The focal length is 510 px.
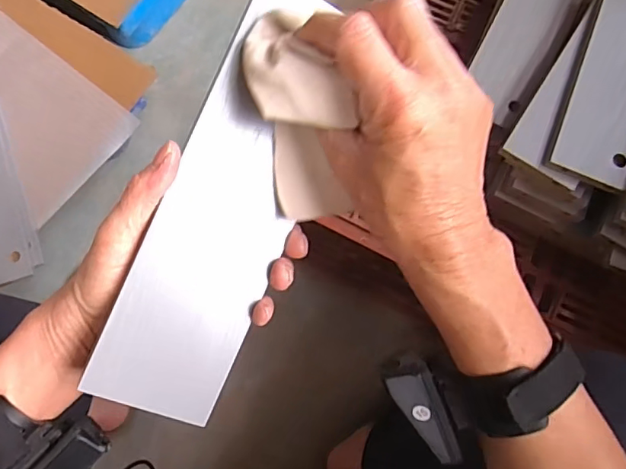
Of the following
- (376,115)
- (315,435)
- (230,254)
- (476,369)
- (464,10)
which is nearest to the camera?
(376,115)

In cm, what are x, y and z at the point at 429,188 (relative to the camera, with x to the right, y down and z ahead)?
(5.7, -2.3, 26.1)

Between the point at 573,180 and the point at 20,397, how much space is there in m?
0.517

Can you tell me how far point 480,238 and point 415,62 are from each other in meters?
0.098

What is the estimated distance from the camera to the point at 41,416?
0.304m

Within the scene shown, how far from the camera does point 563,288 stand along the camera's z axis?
2.012 feet

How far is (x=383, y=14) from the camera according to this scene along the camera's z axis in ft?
0.834

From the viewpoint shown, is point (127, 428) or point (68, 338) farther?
point (127, 428)

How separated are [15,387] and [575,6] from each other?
67.4cm

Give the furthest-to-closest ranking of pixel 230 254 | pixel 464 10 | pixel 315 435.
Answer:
pixel 315 435, pixel 464 10, pixel 230 254

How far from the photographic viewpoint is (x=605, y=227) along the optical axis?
545 mm

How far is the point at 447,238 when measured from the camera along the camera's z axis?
27.0 cm

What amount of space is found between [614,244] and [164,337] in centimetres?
47.0

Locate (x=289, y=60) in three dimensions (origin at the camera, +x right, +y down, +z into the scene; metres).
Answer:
(-0.013, -0.091, 0.269)

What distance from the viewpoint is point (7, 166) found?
65.2cm

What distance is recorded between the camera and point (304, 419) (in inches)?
30.69

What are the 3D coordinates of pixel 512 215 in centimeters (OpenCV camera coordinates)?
(22.9, -2.1, 61.2)

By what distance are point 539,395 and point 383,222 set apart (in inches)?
4.66

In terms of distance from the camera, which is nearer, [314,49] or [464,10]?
[314,49]

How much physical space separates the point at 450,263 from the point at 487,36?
0.420 m

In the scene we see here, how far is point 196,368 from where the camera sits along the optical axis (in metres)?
0.309

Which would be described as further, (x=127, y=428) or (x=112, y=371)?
(x=127, y=428)

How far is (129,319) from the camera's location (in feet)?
0.942
